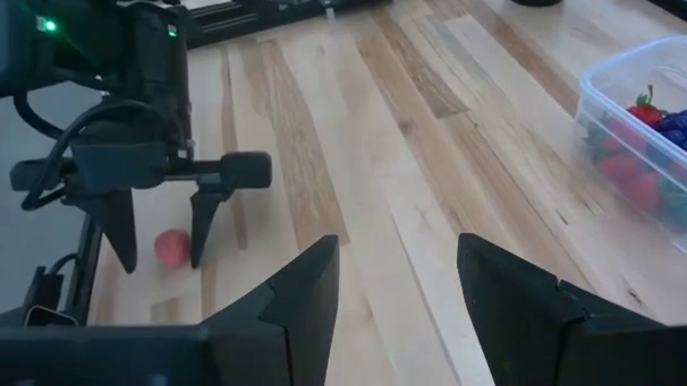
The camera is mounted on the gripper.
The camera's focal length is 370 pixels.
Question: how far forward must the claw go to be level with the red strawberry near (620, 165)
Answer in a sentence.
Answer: The red strawberry near (620, 165) lies ahead of the gripper tips, along the gripper axis, by 0.196 metres.

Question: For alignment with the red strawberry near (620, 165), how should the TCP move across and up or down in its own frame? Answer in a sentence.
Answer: The sideways and vertical offset from the gripper's axis to the red strawberry near (620, 165) is 0.203 metres right and 0.037 metres down.

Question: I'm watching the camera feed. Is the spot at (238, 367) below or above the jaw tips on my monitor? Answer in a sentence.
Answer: In the image, the spot at (238, 367) is below the jaw tips.

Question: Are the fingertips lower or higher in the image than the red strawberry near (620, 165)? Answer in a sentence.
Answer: In the image, the fingertips appear lower than the red strawberry near (620, 165).

